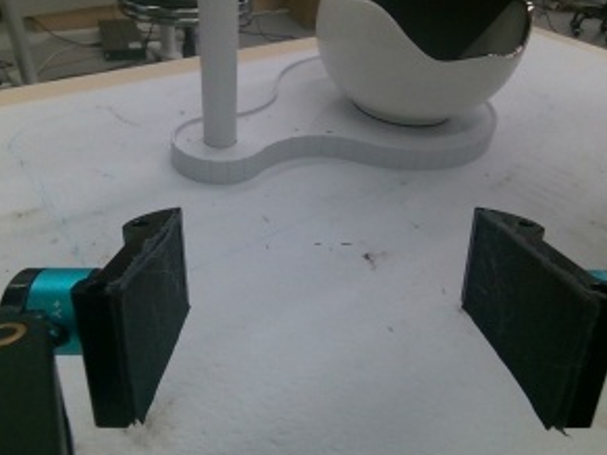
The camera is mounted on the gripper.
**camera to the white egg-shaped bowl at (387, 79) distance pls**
0.275 m

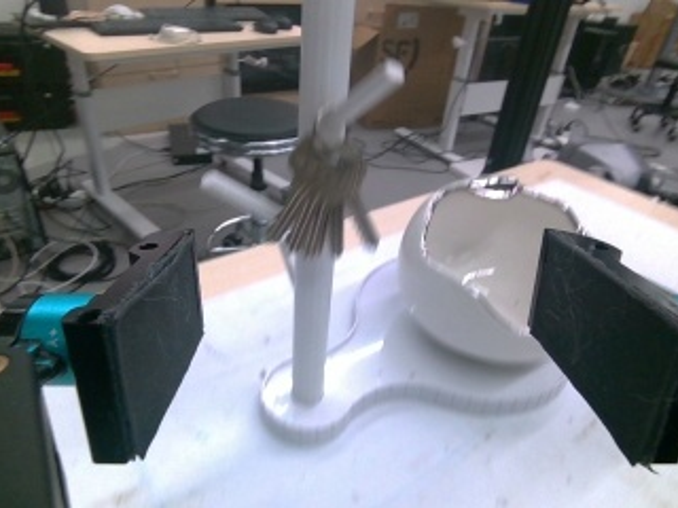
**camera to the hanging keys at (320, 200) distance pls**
0.200 m

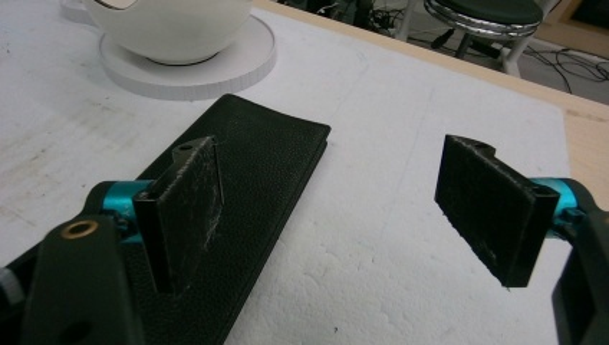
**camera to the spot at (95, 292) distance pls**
0.051 m

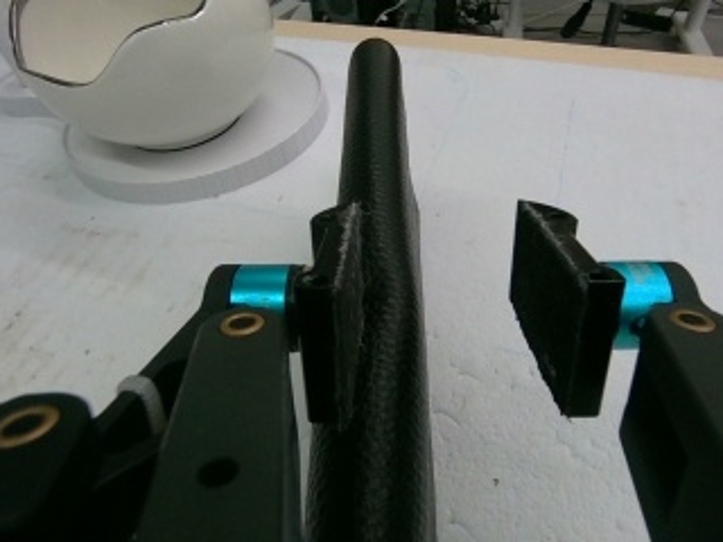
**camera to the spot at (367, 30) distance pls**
0.428 m

